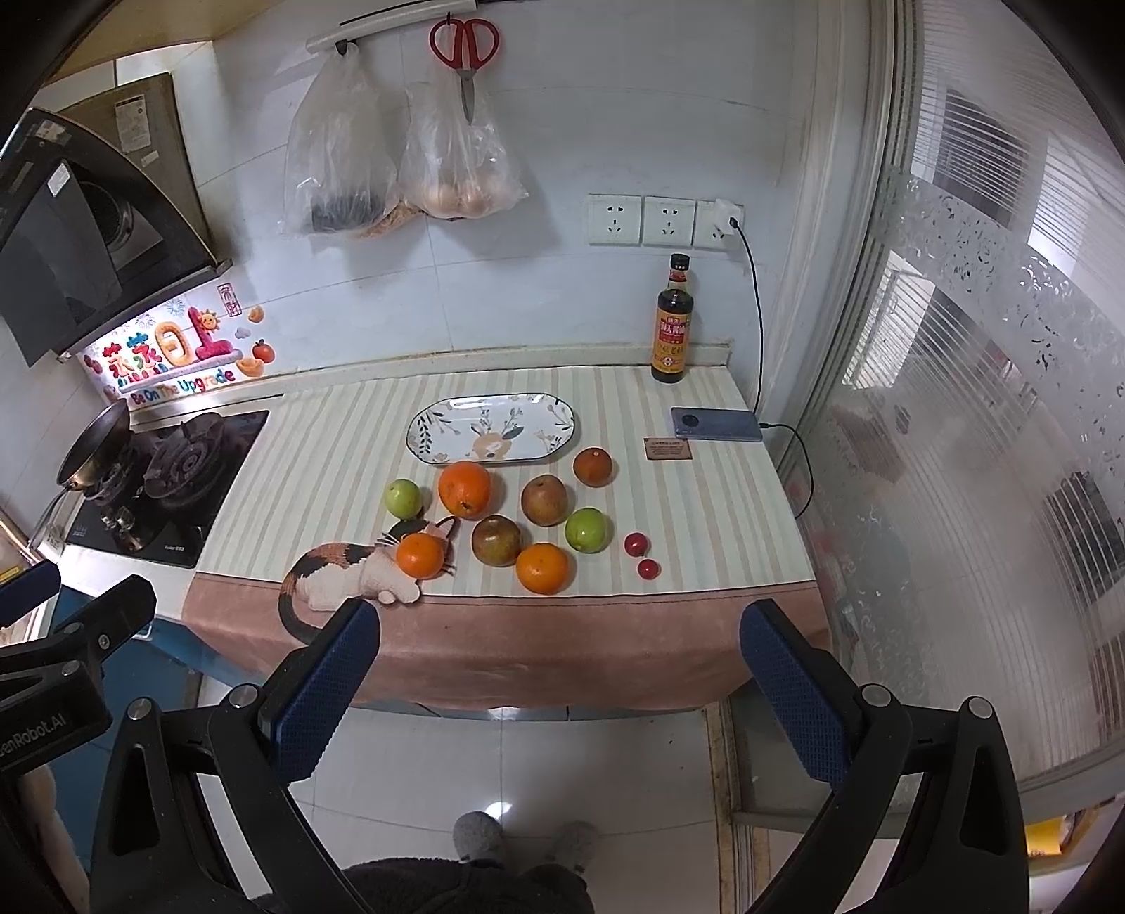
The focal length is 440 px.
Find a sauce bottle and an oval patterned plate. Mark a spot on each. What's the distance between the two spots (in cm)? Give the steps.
Sauce bottle: pixel (673, 303), depth ≈ 67.6 cm
Oval patterned plate: pixel (493, 427), depth ≈ 72.2 cm
Gap in the image plane ≈ 36.6 cm
Depth gap = 72.2 − 67.6 = 4.6 cm
Straight-line distance = √(gap in the image plane² + depth gap²) = √(36.6² + 4.6²) = 36.9 cm
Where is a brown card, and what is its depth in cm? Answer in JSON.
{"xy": [658, 448], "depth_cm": 68.6}
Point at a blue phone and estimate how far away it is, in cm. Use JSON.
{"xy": [689, 423], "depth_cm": 71.5}
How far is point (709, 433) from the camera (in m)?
0.698
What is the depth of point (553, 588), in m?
0.512
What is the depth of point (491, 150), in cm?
45.2
